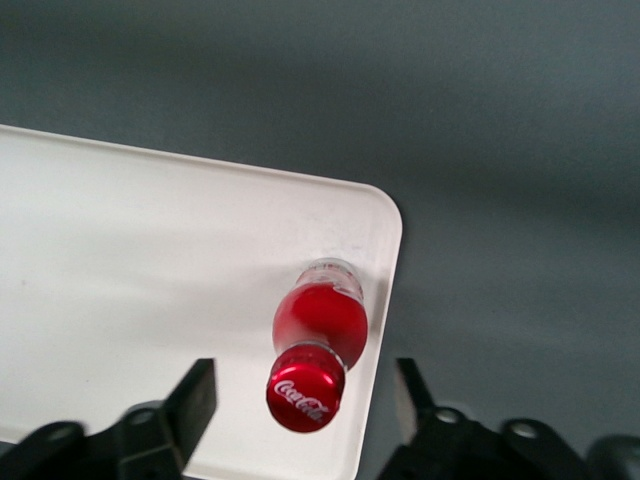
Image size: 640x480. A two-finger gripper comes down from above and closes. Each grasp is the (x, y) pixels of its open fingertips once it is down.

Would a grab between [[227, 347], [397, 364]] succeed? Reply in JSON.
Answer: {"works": true}

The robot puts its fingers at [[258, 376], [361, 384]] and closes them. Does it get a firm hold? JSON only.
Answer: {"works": true}

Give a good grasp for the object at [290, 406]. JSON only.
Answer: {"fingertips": [[252, 352], [367, 374]]}

